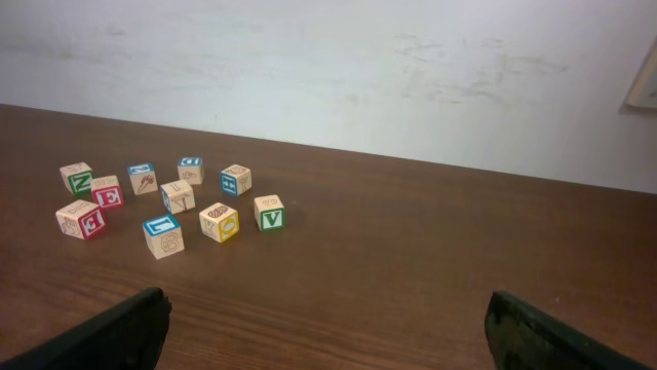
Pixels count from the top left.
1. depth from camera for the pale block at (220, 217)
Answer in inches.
14.6 inches
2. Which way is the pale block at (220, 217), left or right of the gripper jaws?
left
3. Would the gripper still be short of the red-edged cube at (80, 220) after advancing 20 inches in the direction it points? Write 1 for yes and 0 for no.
0
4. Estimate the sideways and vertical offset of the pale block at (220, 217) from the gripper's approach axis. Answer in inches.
4.7 inches to the left / 4.6 inches down
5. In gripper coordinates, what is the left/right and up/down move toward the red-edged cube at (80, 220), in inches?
10.5 inches to the left / 4.4 inches down
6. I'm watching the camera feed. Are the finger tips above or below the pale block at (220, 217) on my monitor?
below
